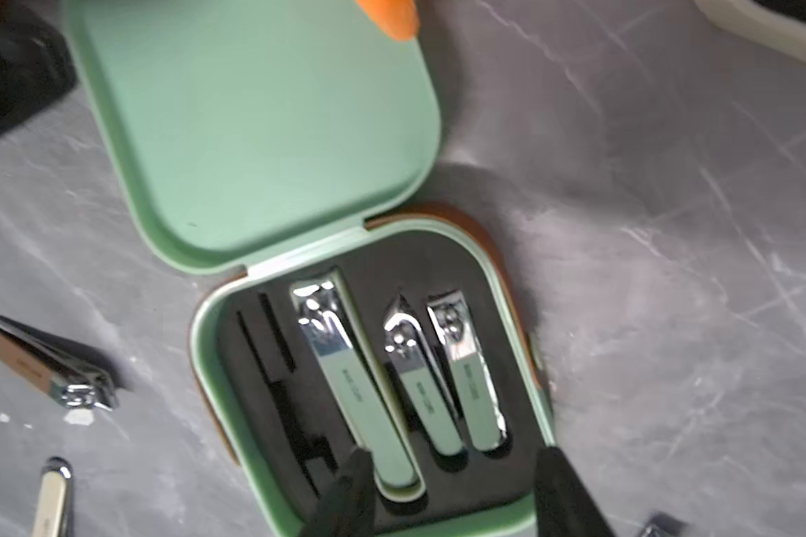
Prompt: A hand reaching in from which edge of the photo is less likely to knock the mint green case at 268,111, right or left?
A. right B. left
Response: A.

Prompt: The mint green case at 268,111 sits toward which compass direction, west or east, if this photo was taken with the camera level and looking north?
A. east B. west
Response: B.

